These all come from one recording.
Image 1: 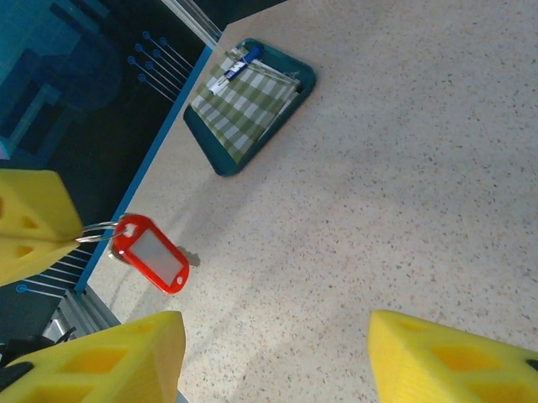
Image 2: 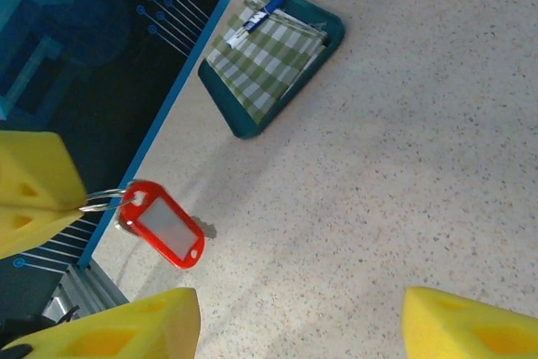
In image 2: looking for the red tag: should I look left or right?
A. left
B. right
A. left
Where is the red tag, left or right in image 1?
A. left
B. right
A. left
